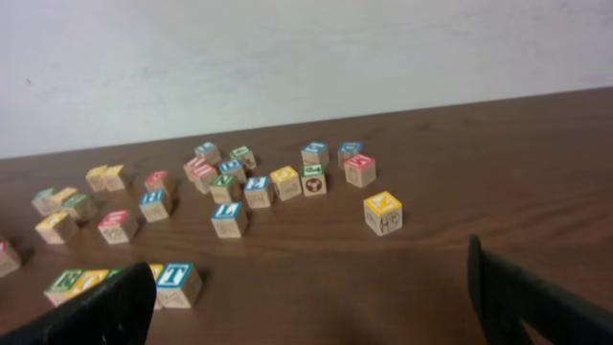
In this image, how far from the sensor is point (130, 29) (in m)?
0.574

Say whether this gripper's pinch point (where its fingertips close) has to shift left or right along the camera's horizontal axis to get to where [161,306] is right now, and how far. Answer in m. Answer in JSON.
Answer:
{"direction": "left", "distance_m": 0.138}

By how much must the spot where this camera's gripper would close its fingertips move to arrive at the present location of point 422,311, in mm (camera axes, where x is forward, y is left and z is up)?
(159, -98, -81)

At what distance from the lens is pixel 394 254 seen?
310 millimetres

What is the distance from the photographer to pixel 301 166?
48.7 cm

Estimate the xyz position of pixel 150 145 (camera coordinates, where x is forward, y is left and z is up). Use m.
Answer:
(0.677, 0.334, 0.057)

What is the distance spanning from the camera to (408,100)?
0.585 metres

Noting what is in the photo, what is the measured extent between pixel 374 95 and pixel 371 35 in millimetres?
106

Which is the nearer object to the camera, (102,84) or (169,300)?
(169,300)

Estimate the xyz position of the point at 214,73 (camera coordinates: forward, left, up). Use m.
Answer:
(0.600, 0.173, 0.189)

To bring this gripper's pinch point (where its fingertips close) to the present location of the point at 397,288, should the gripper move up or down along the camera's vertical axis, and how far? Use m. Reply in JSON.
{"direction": "down", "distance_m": 0.070}

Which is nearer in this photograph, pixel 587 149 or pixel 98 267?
pixel 98 267

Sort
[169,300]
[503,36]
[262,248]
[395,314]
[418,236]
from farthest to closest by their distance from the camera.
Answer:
[503,36]
[262,248]
[418,236]
[169,300]
[395,314]

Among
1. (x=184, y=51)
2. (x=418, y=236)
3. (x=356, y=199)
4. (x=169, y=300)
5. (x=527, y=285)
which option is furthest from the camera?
(x=184, y=51)

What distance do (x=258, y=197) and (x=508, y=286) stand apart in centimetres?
34.5

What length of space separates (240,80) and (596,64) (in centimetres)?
62.0

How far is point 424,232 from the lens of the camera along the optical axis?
1.069 ft

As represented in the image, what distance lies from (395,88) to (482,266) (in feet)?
1.757

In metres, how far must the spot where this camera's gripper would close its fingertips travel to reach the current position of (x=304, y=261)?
0.235

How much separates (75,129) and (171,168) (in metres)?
0.335

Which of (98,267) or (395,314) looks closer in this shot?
(395,314)

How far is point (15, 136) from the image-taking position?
738 mm

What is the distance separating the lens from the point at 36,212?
1.674 feet

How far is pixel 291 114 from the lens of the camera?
62.8 centimetres

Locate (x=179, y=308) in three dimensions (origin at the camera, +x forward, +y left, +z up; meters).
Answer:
(0.298, 0.120, -0.132)

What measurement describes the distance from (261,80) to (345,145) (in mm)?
242

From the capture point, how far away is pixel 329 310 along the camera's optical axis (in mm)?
269
